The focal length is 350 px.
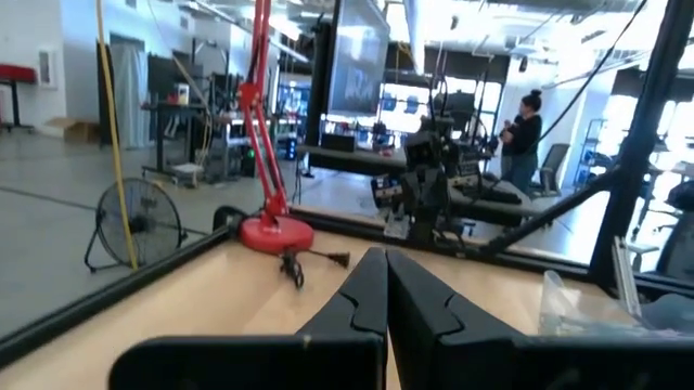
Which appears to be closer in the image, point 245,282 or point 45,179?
point 245,282

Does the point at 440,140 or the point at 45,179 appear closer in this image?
the point at 440,140

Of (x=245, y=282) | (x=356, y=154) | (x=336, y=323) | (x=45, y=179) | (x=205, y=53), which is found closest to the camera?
(x=336, y=323)

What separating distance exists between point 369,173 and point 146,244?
1657 millimetres

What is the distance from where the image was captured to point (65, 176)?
12.184ft

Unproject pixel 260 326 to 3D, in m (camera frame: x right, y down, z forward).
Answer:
(-0.106, 0.152, 0.416)

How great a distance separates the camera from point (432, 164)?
23.31 inches

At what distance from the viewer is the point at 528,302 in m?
0.566

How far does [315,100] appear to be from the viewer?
1178mm

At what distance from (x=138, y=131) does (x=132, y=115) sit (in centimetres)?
21.2

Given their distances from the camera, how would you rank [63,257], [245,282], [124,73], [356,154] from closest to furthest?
[245,282], [356,154], [63,257], [124,73]

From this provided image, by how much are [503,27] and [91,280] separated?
528.4 cm

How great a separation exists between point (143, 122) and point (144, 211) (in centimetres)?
306.3

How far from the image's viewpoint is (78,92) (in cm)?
494.8

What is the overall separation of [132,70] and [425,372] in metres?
5.375

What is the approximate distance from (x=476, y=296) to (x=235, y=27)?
212.59 inches

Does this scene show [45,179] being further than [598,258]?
Yes

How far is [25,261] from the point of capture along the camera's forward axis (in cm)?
209.0

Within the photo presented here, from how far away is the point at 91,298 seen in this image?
0.403 meters

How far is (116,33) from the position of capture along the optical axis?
4540mm

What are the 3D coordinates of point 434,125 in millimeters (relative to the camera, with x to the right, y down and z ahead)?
(147, -128, 610)

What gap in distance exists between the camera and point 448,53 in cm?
493.6

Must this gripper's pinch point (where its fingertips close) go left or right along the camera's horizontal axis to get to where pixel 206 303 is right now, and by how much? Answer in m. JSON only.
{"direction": "left", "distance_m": 0.194}

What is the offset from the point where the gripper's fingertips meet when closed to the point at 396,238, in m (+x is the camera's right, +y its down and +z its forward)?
(0.093, 0.071, 0.673)

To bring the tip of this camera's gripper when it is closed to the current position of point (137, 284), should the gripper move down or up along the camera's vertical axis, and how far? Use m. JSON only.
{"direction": "down", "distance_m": 0.094}

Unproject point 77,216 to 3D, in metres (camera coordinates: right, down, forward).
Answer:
(-2.239, 0.144, 2.853)

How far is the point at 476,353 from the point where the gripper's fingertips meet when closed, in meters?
0.065
